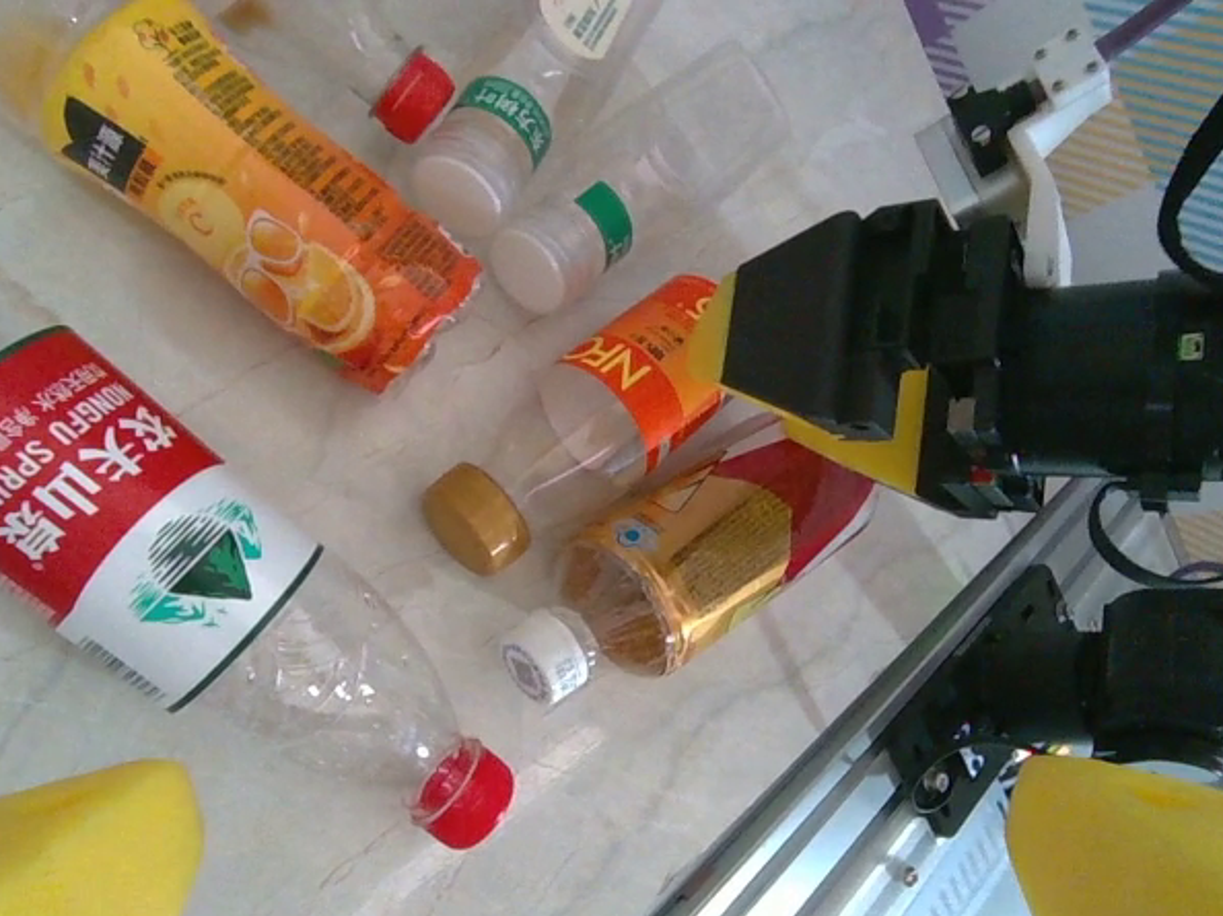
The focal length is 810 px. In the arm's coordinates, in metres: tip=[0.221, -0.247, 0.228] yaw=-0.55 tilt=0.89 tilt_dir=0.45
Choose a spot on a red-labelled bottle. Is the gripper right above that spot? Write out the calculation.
Red-labelled bottle: at (153, 544)
Going straight down, the gripper lands at: (270, 750)
Error right in the picture ≈ -0.039 m
Error up in the picture ≈ 0.051 m
Picture right, in the arm's axes = (cos(yaw), sin(yaw)) = (cos(-0.55), sin(-0.55)) = (0.853, -0.523)
Picture up, in the arm's axes = (-sin(yaw), cos(yaw)) = (0.523, 0.853)
Move = error right × picture right + error up × picture up = -0.039 × (0.853, -0.523) + 0.051 × (0.523, 0.853) = (-0.007, 0.064) m
New position = tip + move = (0.221, -0.247) + (-0.007, 0.064) = (0.214, -0.183) m
Distance to move = √((-0.007)² + 0.064²) = 0.064 m
Lined up (within 0.02 m)? 0.064 ≥ 0.02, so no
